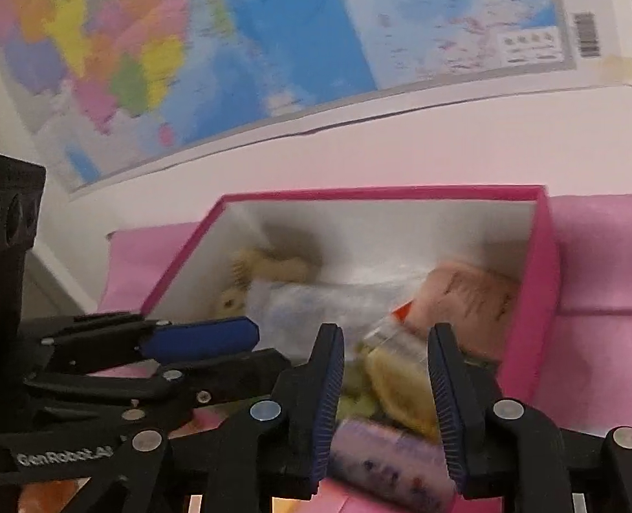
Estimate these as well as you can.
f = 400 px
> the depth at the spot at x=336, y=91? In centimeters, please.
27.9 centimeters
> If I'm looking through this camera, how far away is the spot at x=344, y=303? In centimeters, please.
28.4 centimeters
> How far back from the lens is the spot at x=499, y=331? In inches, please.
8.7 inches
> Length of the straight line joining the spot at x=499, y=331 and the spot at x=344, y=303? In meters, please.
0.110 meters
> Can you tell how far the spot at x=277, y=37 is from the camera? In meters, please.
0.265 meters
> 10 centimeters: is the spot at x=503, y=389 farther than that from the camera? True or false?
True
